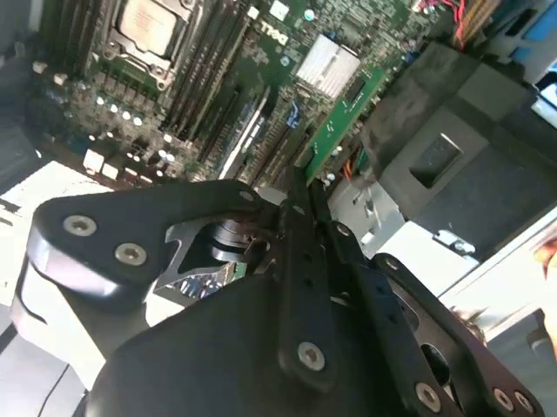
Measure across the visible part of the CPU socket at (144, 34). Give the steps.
Actual span ≈ 6.8 cm
Edge pixels: (108, 23), (180, 46)
Span in pixels = √((180 − 108)² + (46 − 23)²) = 76 px
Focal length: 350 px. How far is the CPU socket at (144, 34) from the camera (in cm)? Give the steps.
Distance = focal length × actual span ÷ span in pixels = 350 × 6.8 ÷ 76 = 31.3 cm
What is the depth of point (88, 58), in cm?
33.2
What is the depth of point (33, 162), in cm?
33.4
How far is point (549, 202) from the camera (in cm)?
21.4
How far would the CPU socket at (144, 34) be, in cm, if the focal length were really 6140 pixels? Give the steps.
Distance = focal length × actual span ÷ span in pixels = 6140 × 6.8 ÷ 76 = 549.4 cm
